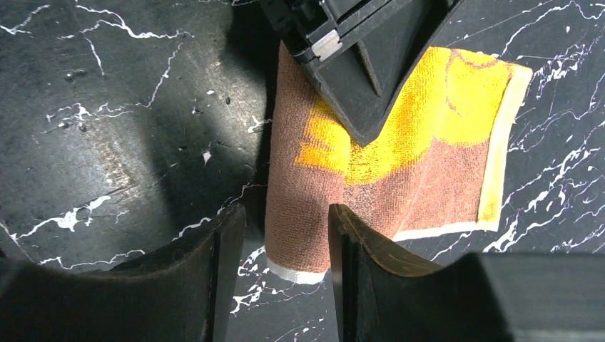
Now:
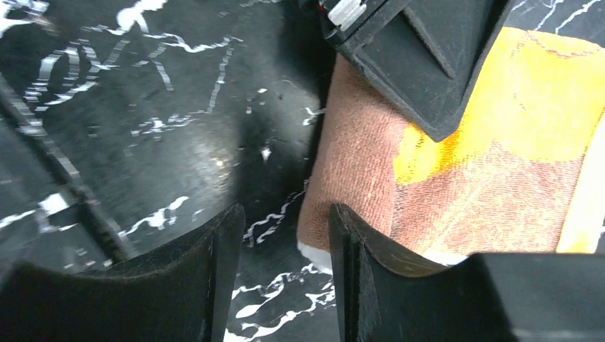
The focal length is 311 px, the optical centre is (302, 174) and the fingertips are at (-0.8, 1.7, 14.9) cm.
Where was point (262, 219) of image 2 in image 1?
[196, 223]
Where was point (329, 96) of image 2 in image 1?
[275, 107]
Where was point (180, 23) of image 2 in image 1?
[123, 1]
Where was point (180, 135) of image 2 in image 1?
[110, 126]
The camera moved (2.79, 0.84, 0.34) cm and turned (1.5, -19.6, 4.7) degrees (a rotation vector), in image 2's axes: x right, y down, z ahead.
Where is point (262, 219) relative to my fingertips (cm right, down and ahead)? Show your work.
In image 1: (196, 223)
Lens distortion: small
Corrected for the turn = (196, 223) rotated by (-1.5, 19.6, -4.7) degrees = (310, 233)
Parallax in x = 310 − 262 = 48 px
Pixels from centre = 310 − 302 = 8 px
Depth = (focal length × move right − pixels from centre × move ahead) / parallax = (311 × 2.79 − 8 × 0.34) / 48 = (867.69 − 2.72) / 48 = 864.97 / 48 = 18.0 cm
Right of the camera = (x − centre x) × depth / focal length = (262 − 302) × 18.0 / 311 = -2.3 cm
Down from the camera = (y − centre y) × depth / focal length = (219 − 174) × 18.0 / 311 = 2.6 cm
From the fingertips = (right, down, depth) − fingertips = (-2.3, 2.6, 18.0) − (-0.8, 1.7, 14.9) = (-1.5, 0.9, 3.1) cm
Would the fingertips close on that exact spot? no
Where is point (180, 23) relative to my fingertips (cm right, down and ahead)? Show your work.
In image 1: (123, 1)
Lens distortion: small
Corrected for the turn = (123, 1) rotated by (-1.5, 19.6, -4.7) degrees = (236, 41)
Parallax in x = 236 − 180 = 56 px
Pixels from centre = 236 − 302 = -66 px
Depth = (focal length × move right − pixels from centre × move ahead) / parallax = (311 × 2.79 − (-66) × 0.34) / 56 = (867.69 − (-22.44)) / 56 = 890.13 / 56 = 15.9 cm
Right of the camera ≈ -6.4 cm
Down from the camera ≈ -7.8 cm
From the fingertips = (right, down, depth) − fingertips = (-6.4, -7.8, 15.9) − (-0.8, 1.7, 14.9) = (-5.6, -9.5, 1.0) cm
Would the fingertips close on that exact spot? no
